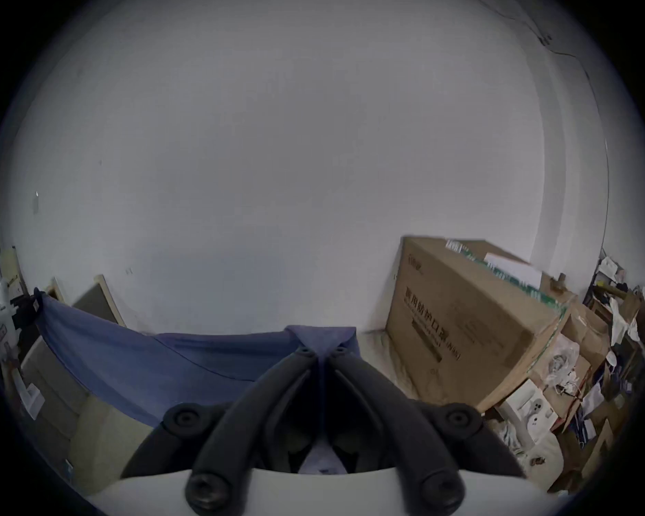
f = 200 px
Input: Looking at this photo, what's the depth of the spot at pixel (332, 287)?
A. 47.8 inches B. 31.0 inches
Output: B
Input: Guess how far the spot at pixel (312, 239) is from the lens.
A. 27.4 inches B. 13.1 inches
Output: A
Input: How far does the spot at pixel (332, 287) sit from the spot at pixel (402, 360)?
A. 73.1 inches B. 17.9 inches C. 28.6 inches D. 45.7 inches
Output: B
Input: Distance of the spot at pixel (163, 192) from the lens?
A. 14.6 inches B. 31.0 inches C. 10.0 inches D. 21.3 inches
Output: D
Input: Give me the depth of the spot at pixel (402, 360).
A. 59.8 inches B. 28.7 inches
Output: B
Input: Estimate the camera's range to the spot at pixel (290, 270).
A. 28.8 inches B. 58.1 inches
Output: A
